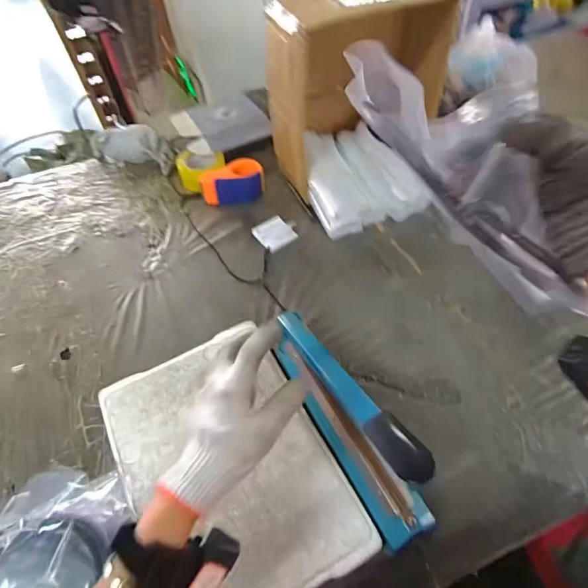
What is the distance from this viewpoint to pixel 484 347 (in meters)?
0.754

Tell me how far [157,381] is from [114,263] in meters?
0.370

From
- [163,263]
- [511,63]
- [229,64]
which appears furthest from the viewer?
[229,64]

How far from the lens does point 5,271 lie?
946 mm

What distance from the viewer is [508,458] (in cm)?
64.7

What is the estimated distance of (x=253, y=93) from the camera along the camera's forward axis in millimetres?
1137

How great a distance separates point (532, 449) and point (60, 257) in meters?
1.018

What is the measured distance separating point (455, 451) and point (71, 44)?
241.4 cm

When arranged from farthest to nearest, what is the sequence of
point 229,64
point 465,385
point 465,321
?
point 229,64
point 465,321
point 465,385

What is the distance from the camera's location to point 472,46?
1.128 meters

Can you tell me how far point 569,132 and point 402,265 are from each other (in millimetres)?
648

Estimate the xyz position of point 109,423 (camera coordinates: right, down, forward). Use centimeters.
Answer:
(-29.2, 20.5, 65.9)

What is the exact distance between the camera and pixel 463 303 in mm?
817

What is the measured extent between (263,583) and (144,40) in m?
1.453

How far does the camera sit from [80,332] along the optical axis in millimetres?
839

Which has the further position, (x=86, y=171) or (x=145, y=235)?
(x=86, y=171)

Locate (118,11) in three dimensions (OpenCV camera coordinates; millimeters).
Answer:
(-502, -807, 1188)

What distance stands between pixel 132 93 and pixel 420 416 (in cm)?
131.0

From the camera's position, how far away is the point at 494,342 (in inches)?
29.75

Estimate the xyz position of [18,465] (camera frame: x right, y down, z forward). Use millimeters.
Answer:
(-459, 286, 692)

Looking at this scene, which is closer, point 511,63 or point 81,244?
point 81,244

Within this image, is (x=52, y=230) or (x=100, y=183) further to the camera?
(x=100, y=183)

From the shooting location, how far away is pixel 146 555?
1.034 feet
